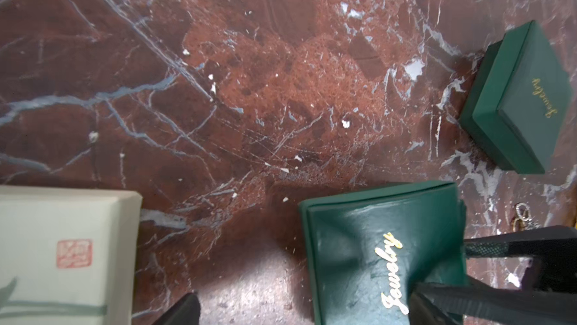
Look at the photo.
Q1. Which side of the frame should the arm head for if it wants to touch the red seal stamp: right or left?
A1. left

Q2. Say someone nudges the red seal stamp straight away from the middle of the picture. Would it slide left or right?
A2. left

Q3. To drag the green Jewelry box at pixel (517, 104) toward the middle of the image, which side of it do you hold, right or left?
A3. left

